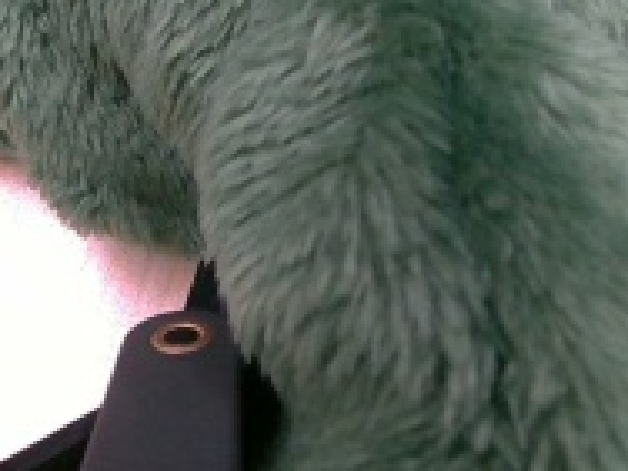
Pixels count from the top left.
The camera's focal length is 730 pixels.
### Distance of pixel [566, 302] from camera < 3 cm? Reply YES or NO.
NO

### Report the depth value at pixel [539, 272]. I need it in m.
0.063 m

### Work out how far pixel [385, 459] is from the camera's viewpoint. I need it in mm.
62 mm

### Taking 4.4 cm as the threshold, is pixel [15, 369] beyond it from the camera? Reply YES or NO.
YES

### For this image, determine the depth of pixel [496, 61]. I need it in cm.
6.7 cm

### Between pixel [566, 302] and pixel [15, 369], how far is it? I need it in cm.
7.3 cm

